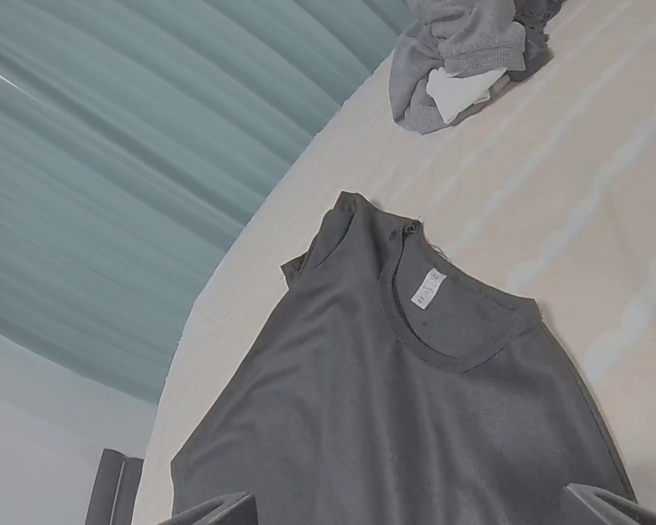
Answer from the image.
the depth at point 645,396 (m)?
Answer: 0.094 meters.
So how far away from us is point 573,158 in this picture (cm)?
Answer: 20.4 centimeters.
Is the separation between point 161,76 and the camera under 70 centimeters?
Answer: No.
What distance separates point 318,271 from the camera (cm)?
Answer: 41.9 centimeters.
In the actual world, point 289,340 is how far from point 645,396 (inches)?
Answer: 14.4 inches.
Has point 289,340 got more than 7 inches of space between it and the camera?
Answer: Yes.
